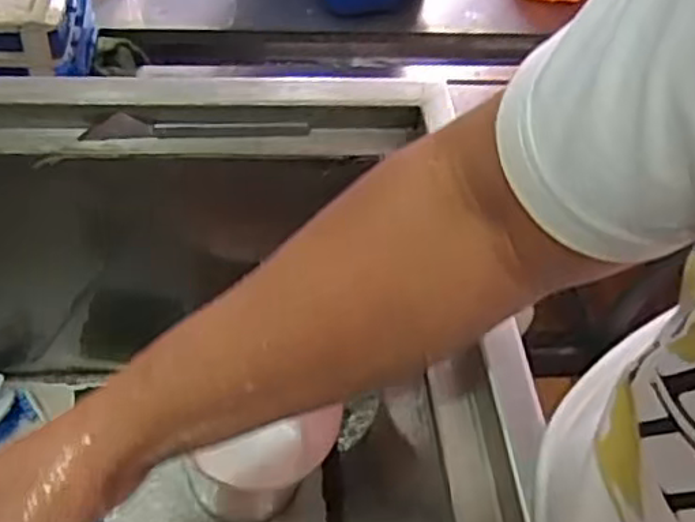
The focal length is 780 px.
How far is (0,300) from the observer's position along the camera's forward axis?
0.849 meters

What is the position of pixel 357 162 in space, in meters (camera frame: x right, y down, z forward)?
(0.006, -0.074, 0.577)

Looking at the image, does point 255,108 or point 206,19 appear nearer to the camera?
point 255,108

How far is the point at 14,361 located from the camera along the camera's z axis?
83.2cm

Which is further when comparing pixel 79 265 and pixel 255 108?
pixel 79 265

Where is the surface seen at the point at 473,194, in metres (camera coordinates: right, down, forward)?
(0.056, -0.032, 0.364)

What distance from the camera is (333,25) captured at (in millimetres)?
946

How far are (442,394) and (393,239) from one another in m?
0.152

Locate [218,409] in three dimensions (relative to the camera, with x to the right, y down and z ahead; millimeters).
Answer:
(-64, 70, 389)

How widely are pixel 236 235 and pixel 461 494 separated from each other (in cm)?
31.4

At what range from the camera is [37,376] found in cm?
82.7

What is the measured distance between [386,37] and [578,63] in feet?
2.286

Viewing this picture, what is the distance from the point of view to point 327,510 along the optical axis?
82.2cm

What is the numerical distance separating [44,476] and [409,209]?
0.684 feet

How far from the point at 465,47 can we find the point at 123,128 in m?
0.612

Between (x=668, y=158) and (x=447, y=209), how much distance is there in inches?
4.19

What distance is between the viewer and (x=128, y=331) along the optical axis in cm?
86.3

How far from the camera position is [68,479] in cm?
36.6

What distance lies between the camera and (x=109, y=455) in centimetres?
37.3

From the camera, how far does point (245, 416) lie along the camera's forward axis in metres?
0.394
